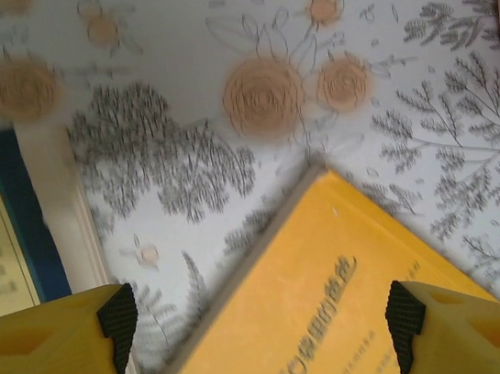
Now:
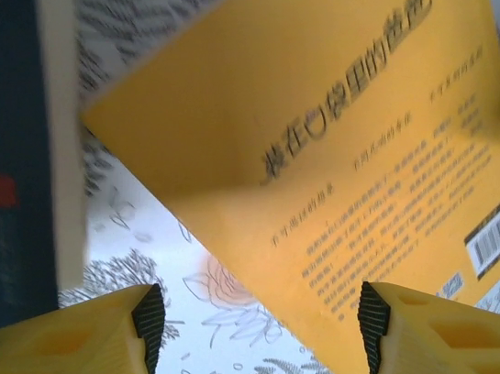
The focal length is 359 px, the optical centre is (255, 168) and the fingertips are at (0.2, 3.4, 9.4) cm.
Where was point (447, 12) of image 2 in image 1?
[371, 259]
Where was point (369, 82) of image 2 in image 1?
[327, 326]
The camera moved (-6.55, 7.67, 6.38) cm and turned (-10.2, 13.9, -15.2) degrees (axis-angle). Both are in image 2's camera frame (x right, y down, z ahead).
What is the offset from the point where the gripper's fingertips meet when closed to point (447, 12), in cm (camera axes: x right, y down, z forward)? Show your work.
Match in image 1: (371, 259)
Lens distortion: small
Without the rotation = (371, 259) rotated by (10.2, -13.9, 15.2) degrees = (261, 205)
Shift in y = 205 - 12 = 193 px
Pixels from centre = 205 - 168 = 37 px
Depth = (focal length * move down - pixels from centre * move ahead) / shift = (359 * 7.67 - 37 * 6.38) / 193 = (2753.53 - 236.06) / 193 = 2517.47 / 193 = 13.0 cm
Right of the camera = (x - centre x) * depth / focal length = (447 - 255) * 13.0 / 359 = 7.0 cm
Down from the camera = (y - centre y) * depth / focal length = (12 - 168) * 13.0 / 359 = -5.6 cm
From the fingertips = (right, down, depth) - fingertips = (7.0, -5.6, 13.0) - (0.2, 3.4, 9.4) = (6.8, -9.0, 3.6) cm
If I closed now, would that point be between the fingertips? no
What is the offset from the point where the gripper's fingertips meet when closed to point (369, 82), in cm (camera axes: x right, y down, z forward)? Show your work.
Match in image 1: (327, 326)
Lens distortion: small
Without the rotation = (327, 326) rotated by (10.2, -13.9, 15.2) degrees = (205, 255)
Shift in y = 255 - 82 = 173 px
Pixels from centre = 255 - 168 = 87 px
Depth = (focal length * move down - pixels from centre * move ahead) / shift = (359 * 7.67 - 87 * 6.38) / 173 = (2753.53 - 555.06) / 173 = 2198.47 / 173 = 12.7 cm
Right of the camera = (x - centre x) * depth / focal length = (369 - 255) * 12.7 / 359 = 4.0 cm
Down from the camera = (y - centre y) * depth / focal length = (82 - 168) * 12.7 / 359 = -3.0 cm
From the fingertips = (right, down, depth) - fingertips = (4.0, -3.0, 12.7) - (0.2, 3.4, 9.4) = (3.8, -6.4, 3.3) cm
If I closed now, would that point be between the fingertips? no
